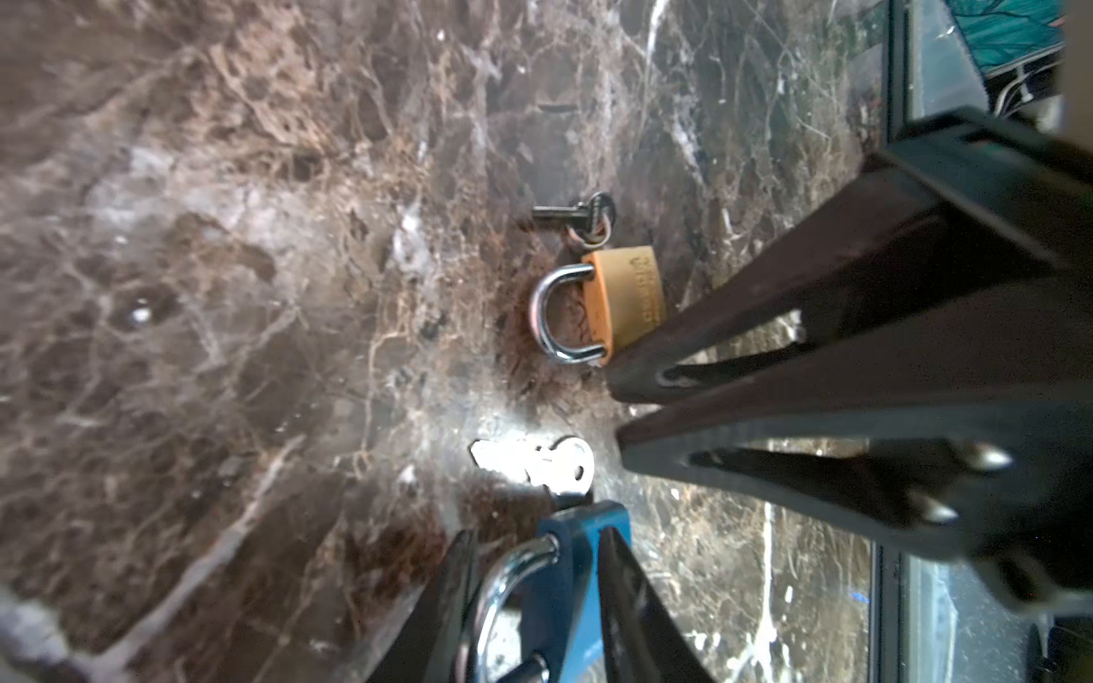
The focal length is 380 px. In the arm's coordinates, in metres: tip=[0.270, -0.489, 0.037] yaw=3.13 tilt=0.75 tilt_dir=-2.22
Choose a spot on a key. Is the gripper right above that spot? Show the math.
Key: pixel (559, 468)
Going straight down, the gripper lands at: (531, 551)
Offset right in the picture ≈ 0.020 m
Offset up in the picture ≈ 0.013 m
Picture right, in the arm's axes = (cos(yaw), sin(yaw)) = (cos(3.13), sin(3.13)) = (-1.000, 0.012)
Picture up, in the arm's axes = (-sin(yaw), cos(yaw)) = (-0.012, -1.000)
Move = offset right × picture right + offset up × picture up = 0.020 × (-1.000, 0.012) + 0.013 × (-0.012, -1.000) = (-0.020, -0.013) m
Target = tip + move = (0.270, -0.489) + (-0.020, -0.013) = (0.250, -0.502) m
Length of the move = √((-0.020)² + (-0.013)²) = 0.024 m
Lined up (within 0.02 m)? 0.024 ≥ 0.02, so no
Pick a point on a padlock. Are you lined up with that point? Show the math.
Padlock: pixel (624, 292)
Going straight down, the gripper lands at: (531, 551)
Offset right in the picture ≈ 0.038 m
Offset up in the picture ≈ 0.065 m
Picture right, in the arm's axes = (cos(yaw), sin(yaw)) = (cos(3.13), sin(3.13)) = (-1.000, 0.012)
Picture up, in the arm's axes = (-sin(yaw), cos(yaw)) = (-0.012, -1.000)
Move = offset right × picture right + offset up × picture up = 0.038 × (-1.000, 0.012) + 0.065 × (-0.012, -1.000) = (-0.039, -0.065) m
Target = tip + move = (0.270, -0.489) + (-0.039, -0.065) = (0.231, -0.554) m
Length of the move = √((-0.039)² + (-0.065)²) = 0.076 m
Lined up (within 0.02 m)? 0.076 ≥ 0.02, so no
